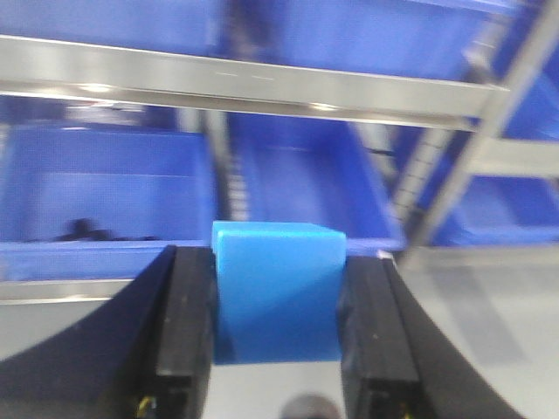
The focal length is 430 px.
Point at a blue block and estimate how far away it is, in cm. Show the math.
Pixel: (278, 279)
Endpoints: (278, 223), (282, 361)
Size in pixels = sqrt((282 - 278)^2 + (361 - 223)^2) = 138 px
Actual size ≈ 3.7 cm
Depth = focal length * actual size / size in pixels = 430 * 3.7 / 138 = 11.5 cm
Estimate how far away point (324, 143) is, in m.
1.160
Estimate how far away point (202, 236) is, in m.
0.979
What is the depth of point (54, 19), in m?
0.601
